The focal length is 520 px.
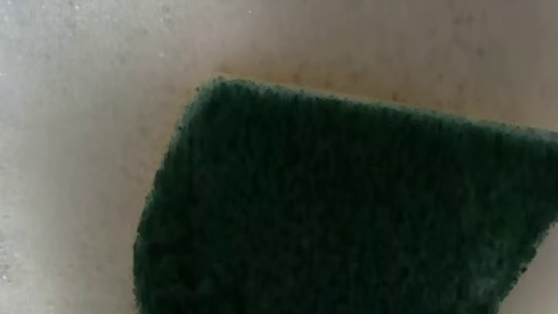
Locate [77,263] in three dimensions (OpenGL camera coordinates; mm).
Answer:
(-32, -17, -86)

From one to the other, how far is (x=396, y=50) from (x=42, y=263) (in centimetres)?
6.7

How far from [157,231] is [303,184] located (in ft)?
0.078

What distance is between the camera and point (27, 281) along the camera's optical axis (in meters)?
0.086

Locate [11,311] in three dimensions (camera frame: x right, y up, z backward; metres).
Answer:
(-0.043, -0.025, -0.087)

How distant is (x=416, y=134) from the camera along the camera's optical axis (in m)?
0.078

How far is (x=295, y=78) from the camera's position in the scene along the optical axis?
0.278 feet

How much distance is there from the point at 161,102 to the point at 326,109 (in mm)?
26

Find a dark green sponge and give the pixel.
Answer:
(348,273)

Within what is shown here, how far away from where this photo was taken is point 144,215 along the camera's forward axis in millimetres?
83

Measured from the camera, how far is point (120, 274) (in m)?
0.087

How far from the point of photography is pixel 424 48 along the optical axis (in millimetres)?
85

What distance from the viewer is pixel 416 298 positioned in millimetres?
82

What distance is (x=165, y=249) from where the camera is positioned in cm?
8.2

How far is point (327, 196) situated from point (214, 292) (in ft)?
0.077
